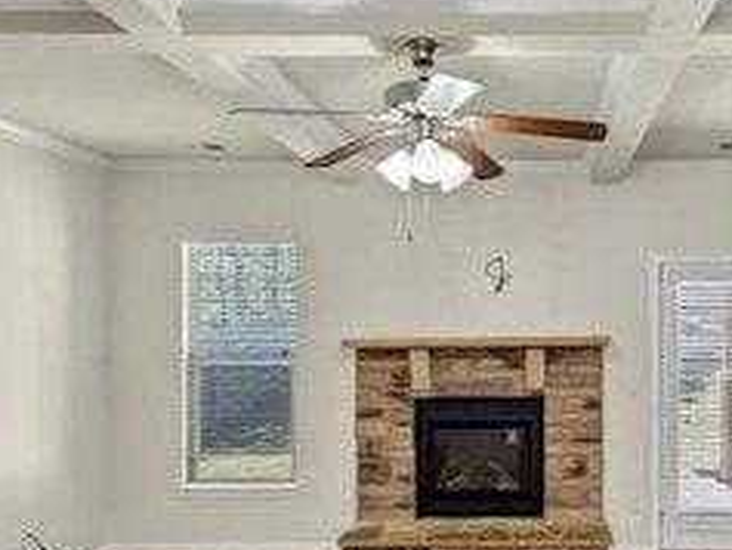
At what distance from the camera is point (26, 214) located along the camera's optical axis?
20.2 feet

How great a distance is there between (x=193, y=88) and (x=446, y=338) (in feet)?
8.62

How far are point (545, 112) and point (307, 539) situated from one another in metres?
3.53

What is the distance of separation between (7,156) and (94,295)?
1.30m

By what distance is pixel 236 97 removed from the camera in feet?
14.9

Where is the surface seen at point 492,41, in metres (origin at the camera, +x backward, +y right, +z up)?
(-3.42, 0.47, 0.84)

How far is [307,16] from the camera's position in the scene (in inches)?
134

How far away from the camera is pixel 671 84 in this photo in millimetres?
4090

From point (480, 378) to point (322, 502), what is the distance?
1412mm

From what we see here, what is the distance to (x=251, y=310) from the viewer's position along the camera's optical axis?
7.02 metres

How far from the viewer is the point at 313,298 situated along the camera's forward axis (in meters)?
6.91

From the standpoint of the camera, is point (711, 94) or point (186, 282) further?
point (186, 282)

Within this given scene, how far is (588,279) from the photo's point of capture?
6540mm

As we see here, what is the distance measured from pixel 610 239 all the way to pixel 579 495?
1.81 meters

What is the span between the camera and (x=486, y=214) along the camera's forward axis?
21.9 feet

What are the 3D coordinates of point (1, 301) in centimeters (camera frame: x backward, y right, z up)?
(-588, -201, -16)

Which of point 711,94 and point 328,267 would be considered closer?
point 711,94

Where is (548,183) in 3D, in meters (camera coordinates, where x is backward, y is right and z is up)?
(-6.60, 1.30, 0.64)

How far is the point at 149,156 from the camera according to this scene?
6866 millimetres

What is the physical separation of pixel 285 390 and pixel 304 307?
1.99 feet
